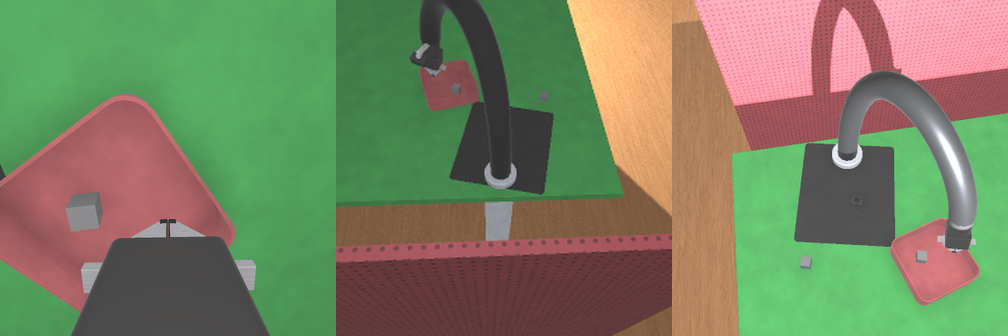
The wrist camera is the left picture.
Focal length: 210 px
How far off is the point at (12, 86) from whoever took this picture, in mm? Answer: Depth: 164 millimetres.
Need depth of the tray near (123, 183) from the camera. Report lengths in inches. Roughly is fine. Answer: 8 inches or so.
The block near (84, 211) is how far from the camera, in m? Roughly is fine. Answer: 0.18 metres.
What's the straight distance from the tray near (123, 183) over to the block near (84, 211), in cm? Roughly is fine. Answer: The distance is about 4 centimetres.
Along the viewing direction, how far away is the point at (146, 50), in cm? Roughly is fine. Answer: Approximately 17 centimetres.
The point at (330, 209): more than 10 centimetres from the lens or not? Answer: yes
